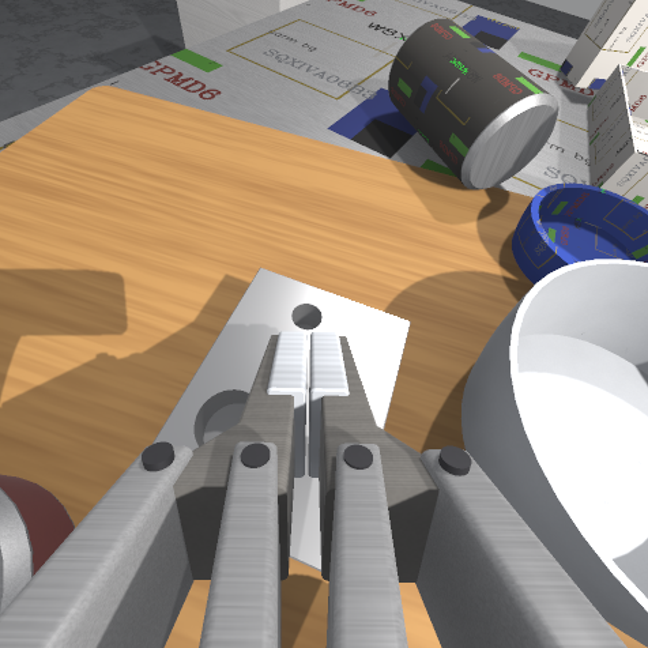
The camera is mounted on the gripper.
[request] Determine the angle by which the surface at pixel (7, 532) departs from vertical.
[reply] 45°
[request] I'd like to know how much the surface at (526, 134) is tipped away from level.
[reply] 90°
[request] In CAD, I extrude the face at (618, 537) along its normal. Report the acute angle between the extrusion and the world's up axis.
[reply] 0°
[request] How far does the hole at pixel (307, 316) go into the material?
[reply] 18 millimeters
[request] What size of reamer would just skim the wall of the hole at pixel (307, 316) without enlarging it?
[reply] 13 millimeters
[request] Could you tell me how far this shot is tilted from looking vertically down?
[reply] 31°
